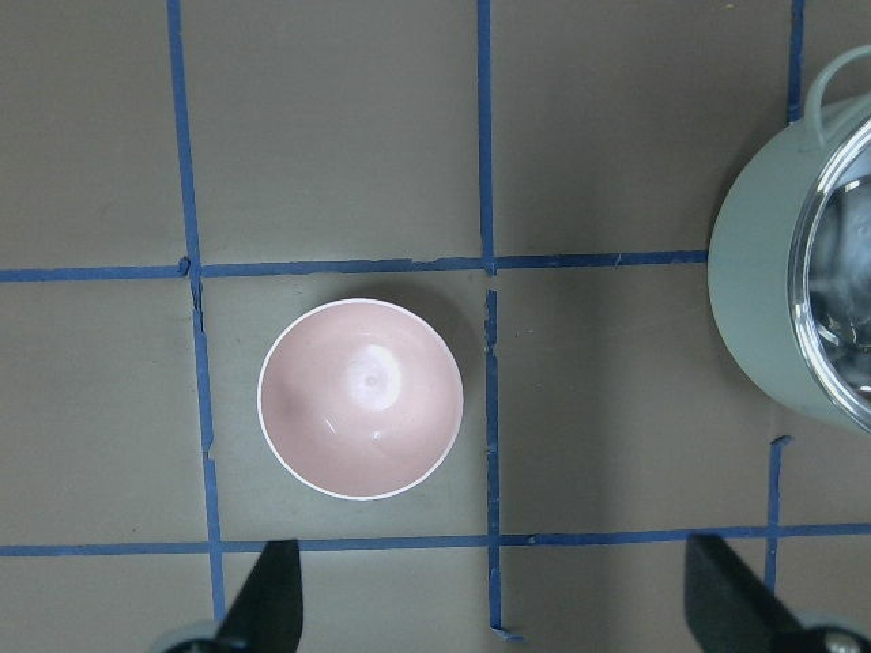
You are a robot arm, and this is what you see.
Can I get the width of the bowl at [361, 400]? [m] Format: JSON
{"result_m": 0.155}
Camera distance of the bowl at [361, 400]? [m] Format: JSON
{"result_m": 0.521}
